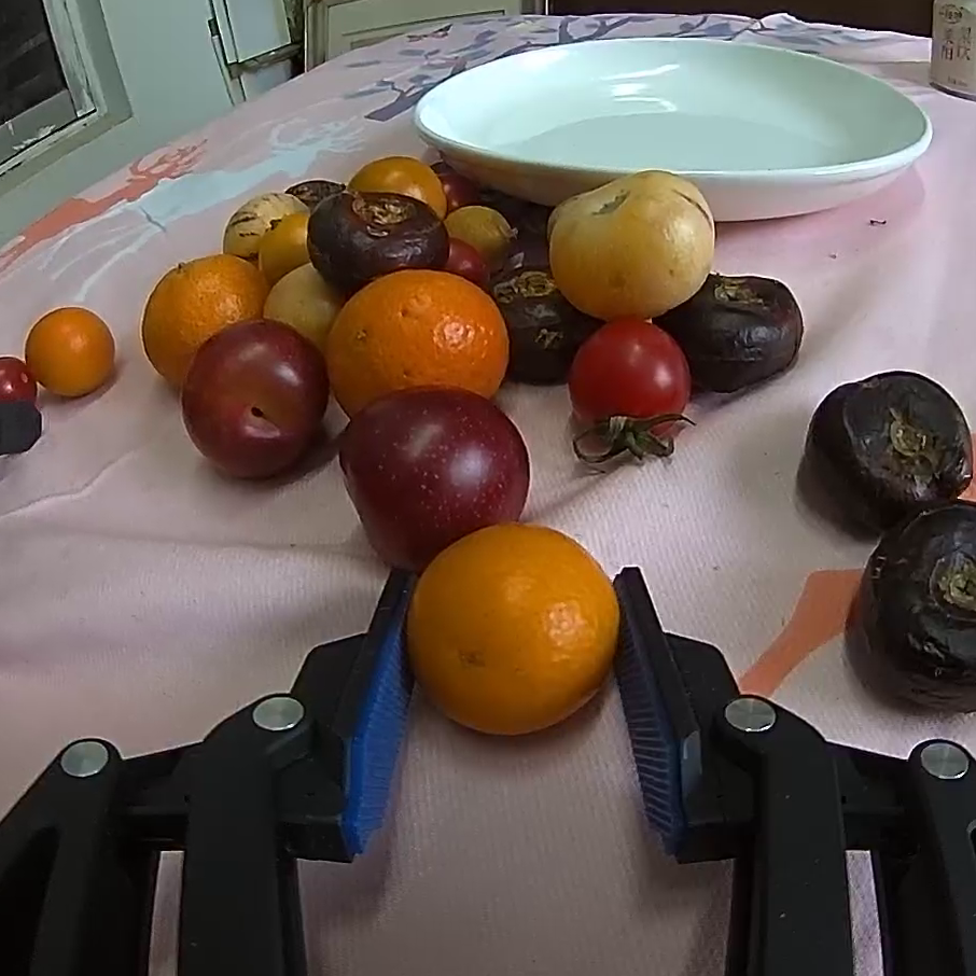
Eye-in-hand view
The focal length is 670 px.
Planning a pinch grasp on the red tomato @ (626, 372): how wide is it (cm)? 2.8
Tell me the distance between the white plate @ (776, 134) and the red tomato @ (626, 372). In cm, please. 24.5
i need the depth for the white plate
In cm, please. 31.4
